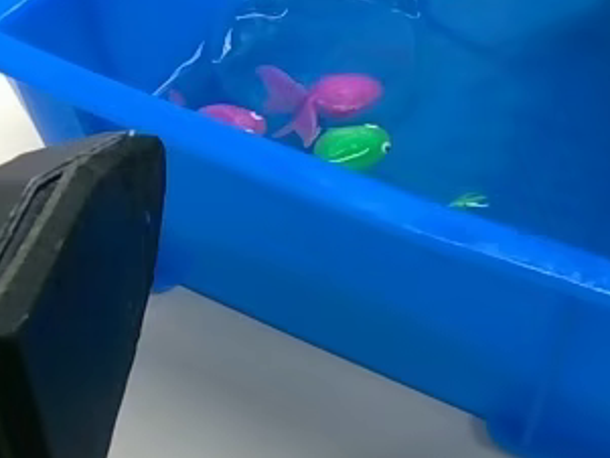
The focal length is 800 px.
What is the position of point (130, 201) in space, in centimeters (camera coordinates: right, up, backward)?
(-1.8, 0.3, -8.5)

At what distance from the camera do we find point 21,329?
61mm

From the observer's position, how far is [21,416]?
0.064 m

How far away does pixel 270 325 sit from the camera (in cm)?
22.6

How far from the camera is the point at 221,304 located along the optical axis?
23.2cm

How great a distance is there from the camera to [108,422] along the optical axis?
79 mm

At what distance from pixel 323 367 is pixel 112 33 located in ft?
0.370

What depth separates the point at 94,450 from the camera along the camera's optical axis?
7.5cm

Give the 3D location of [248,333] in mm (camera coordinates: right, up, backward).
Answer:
(-15, -29, -226)

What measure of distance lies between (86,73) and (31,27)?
0.114 ft

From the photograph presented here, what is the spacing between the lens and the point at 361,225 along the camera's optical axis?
15.8 centimetres

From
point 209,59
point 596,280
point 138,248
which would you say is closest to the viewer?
point 138,248

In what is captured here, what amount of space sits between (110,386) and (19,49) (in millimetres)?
135

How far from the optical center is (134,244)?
0.086m

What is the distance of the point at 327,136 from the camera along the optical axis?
0.806ft

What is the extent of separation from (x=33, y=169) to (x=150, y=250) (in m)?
0.020

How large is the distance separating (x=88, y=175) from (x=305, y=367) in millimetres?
151

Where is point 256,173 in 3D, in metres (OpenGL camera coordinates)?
(-0.009, 0.011, -0.161)

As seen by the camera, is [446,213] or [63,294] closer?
[63,294]

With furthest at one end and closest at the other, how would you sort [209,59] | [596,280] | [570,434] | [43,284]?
[209,59], [570,434], [596,280], [43,284]

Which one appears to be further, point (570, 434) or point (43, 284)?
point (570, 434)
